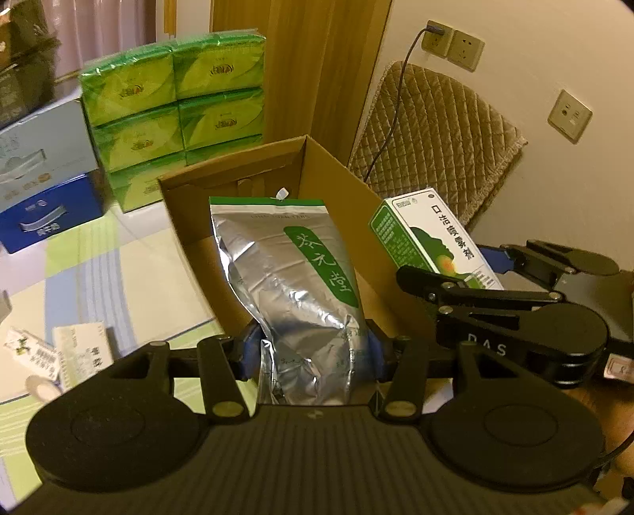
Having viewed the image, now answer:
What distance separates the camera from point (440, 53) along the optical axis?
1.919 feet

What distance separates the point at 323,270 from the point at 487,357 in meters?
0.083

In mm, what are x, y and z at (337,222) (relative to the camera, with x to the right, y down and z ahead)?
(33, -44, 420)

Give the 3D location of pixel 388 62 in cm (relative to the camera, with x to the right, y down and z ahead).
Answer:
(22.0, -56.6, 72.9)

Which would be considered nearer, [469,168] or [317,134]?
[469,168]

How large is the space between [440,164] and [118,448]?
77.1 cm

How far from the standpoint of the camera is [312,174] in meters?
0.421

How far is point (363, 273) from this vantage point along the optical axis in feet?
1.365

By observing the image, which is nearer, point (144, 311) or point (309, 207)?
point (309, 207)

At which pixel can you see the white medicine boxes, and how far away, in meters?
(79,349), 0.245 meters

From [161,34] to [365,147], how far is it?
34.75 inches

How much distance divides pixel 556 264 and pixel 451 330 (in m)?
0.097

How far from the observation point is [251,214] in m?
0.159

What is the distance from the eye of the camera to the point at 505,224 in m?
0.652

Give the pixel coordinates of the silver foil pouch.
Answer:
[289,285]

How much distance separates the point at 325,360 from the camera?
118mm

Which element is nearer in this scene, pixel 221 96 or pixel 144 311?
pixel 144 311

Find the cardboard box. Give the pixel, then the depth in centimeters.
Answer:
[337,186], 38.5 centimeters

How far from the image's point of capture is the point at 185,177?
0.323m

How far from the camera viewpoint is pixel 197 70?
0.328m
